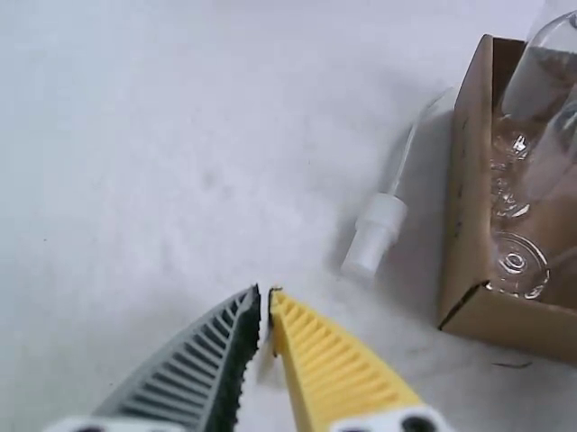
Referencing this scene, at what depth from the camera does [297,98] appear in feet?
0.86

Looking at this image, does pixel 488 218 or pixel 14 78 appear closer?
pixel 488 218

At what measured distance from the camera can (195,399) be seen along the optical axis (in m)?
0.09

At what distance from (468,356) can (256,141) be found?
15.8cm

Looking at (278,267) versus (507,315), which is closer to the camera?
(507,315)

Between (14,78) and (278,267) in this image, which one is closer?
(278,267)

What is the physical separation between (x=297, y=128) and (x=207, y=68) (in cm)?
8.5

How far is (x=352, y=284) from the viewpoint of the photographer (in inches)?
7.60

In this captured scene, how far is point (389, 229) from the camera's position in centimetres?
18.6

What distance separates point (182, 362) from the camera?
9.9cm

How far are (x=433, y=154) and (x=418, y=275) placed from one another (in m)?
0.08

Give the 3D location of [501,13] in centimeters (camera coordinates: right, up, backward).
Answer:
(15.2, 14.6, -29.3)

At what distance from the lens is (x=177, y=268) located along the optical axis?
0.20 metres

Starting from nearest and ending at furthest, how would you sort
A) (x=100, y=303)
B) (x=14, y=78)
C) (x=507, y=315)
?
1. (x=507, y=315)
2. (x=100, y=303)
3. (x=14, y=78)

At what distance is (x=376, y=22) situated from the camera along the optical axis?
0.979 feet

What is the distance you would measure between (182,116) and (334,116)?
96 millimetres

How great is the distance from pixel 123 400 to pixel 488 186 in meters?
0.15

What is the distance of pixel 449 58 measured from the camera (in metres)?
0.27

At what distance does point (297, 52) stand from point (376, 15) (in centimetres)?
7.0

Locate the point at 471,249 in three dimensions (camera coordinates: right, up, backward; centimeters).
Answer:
(7.0, -1.3, -15.7)

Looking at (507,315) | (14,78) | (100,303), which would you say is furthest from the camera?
(14,78)

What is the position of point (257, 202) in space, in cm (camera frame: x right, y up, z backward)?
(-1.8, 0.8, -22.0)

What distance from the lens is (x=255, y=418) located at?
16.8 centimetres
